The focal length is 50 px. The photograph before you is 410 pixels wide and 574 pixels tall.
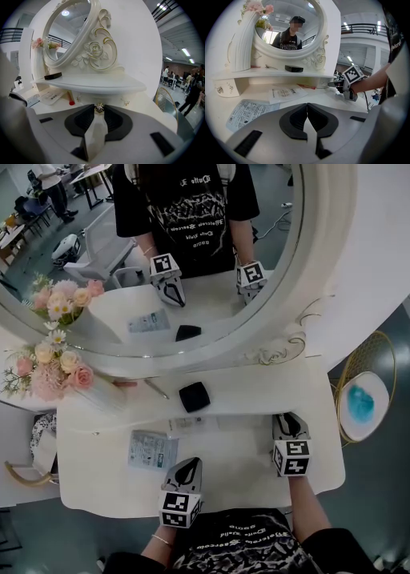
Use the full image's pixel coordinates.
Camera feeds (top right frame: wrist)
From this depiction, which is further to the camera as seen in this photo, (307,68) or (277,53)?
(307,68)

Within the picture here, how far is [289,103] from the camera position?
14.6 centimetres

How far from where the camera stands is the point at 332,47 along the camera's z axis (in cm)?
39.2

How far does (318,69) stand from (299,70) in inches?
8.96

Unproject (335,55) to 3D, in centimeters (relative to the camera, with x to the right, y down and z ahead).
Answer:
(33.3, -30.5, 48.6)

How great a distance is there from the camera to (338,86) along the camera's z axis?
23.0 cm

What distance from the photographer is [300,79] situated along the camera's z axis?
1.009 ft

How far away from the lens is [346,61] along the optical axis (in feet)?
10.83

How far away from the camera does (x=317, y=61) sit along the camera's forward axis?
0.33 meters

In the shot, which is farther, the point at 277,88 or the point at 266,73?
the point at 277,88

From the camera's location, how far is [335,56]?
1.634 ft

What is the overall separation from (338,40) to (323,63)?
1.427ft

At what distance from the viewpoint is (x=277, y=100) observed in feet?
0.47

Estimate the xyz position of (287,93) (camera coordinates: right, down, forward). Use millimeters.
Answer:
(-80, 52, 190)

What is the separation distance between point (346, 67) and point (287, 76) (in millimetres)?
4980

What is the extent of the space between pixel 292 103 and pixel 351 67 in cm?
27.3

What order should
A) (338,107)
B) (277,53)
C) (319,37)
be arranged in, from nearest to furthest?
(338,107)
(277,53)
(319,37)
